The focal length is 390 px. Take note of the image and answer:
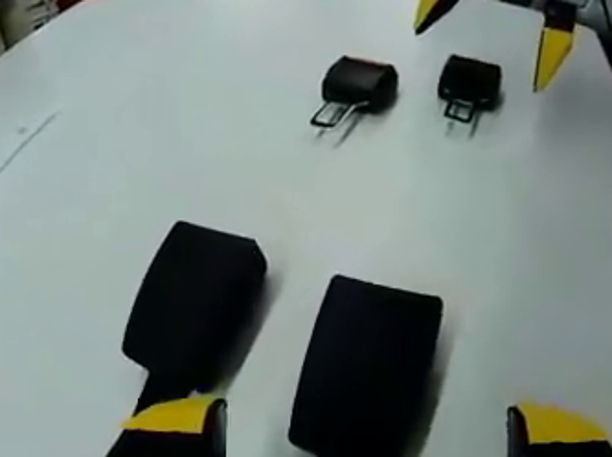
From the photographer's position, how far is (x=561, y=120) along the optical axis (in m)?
0.264

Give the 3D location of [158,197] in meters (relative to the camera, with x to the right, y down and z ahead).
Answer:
(-0.100, -0.020, 0.250)

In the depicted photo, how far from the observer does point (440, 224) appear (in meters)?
0.212

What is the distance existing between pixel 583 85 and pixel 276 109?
0.304m

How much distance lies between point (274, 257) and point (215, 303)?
0.053 meters

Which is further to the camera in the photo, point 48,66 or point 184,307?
point 48,66

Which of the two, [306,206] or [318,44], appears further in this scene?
[318,44]

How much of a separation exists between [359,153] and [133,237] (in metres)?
0.158

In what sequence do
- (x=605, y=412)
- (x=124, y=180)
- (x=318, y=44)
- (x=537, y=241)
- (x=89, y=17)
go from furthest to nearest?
(x=89, y=17) → (x=318, y=44) → (x=124, y=180) → (x=537, y=241) → (x=605, y=412)

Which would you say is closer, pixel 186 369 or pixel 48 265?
pixel 186 369

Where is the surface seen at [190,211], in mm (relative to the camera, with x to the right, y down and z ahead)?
(-73, -10, 238)

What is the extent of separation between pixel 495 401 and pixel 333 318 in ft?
0.273

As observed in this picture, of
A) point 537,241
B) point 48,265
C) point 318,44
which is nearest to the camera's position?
point 537,241

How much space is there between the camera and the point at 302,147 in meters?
0.265

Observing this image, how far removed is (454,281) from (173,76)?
33.4 centimetres

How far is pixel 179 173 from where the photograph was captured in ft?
0.862

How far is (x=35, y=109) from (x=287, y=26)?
0.330 m

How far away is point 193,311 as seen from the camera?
6.32 inches

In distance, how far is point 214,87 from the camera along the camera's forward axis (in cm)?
33.6

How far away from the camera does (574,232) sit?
0.196 metres

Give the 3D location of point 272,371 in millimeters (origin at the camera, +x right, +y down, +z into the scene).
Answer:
(-16, 65, 169)

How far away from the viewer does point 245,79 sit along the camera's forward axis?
0.339 m

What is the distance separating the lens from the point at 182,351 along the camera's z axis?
15.4 cm
